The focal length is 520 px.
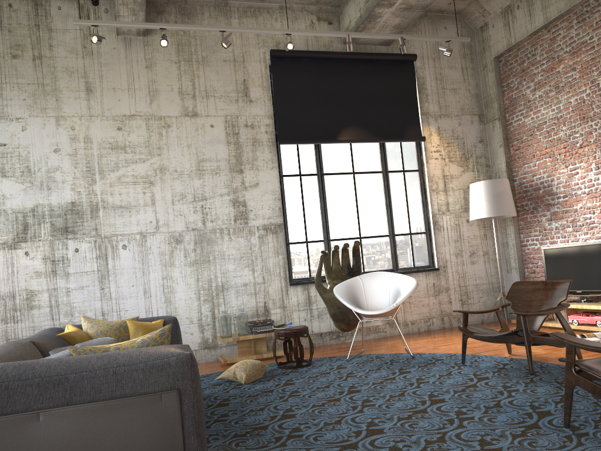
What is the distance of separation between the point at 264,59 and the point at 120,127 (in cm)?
238

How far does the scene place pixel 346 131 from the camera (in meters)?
8.15

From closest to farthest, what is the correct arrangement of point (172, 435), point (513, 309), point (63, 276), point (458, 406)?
point (172, 435)
point (458, 406)
point (513, 309)
point (63, 276)

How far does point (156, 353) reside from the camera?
2389 mm

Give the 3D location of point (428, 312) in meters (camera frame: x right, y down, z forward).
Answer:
(2.05, 1.12, 8.34)

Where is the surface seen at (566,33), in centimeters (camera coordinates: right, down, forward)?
(374, -293, 731)

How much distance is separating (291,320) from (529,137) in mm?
4668

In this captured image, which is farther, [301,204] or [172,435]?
[301,204]

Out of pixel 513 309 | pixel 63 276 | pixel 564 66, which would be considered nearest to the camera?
pixel 513 309

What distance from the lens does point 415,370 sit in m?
5.35

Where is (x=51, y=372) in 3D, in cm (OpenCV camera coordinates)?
(-108, 56, 226)

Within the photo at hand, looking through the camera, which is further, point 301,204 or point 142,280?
point 301,204

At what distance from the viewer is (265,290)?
24.9ft

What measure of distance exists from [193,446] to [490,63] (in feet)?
27.4

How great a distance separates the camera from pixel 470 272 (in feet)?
28.3

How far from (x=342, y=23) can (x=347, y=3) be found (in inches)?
12.7

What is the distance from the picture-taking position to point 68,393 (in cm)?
221

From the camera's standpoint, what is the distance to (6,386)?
2177 millimetres

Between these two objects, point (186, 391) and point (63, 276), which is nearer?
point (186, 391)

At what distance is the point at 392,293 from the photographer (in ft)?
21.9

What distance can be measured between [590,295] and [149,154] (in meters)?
6.27

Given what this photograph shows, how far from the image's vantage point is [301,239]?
7.94 meters

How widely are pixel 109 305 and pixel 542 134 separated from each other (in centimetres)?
676
